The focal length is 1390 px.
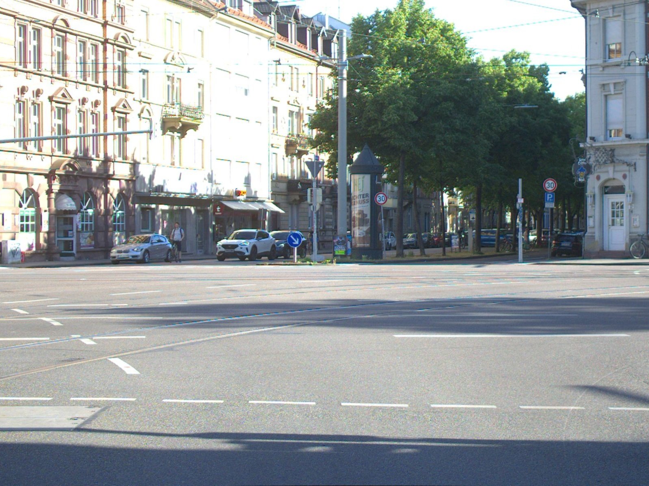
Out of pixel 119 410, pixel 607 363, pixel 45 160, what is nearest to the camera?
pixel 119 410

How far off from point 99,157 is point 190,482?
6501cm

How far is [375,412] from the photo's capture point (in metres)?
10.6

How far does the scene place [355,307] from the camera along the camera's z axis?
22.3 m

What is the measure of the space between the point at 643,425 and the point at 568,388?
2.13 metres

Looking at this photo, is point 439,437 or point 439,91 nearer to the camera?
point 439,437

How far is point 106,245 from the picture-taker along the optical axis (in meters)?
72.6

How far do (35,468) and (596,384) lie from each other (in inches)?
237

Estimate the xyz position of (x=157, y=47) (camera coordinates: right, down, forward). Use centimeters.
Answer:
(-935, -1087, 7797)

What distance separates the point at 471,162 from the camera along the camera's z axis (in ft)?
255

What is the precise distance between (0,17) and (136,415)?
181 feet

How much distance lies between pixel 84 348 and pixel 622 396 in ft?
20.1

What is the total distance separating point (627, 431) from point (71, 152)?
60.8 m

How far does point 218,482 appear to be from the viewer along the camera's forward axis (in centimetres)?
782

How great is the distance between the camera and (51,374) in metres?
12.7

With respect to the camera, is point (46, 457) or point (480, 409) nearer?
point (46, 457)

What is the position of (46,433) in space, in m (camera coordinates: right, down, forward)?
(-1.83, 1.25, 9.17)

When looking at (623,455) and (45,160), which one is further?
(45,160)

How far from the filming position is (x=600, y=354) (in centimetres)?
1506

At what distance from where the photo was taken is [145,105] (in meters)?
76.4

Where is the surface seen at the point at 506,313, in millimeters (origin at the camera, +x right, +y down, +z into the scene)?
(2709, 1046, 20669)

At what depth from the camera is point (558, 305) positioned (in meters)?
22.3

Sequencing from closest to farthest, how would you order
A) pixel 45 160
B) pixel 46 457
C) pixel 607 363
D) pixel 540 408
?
pixel 46 457
pixel 540 408
pixel 607 363
pixel 45 160
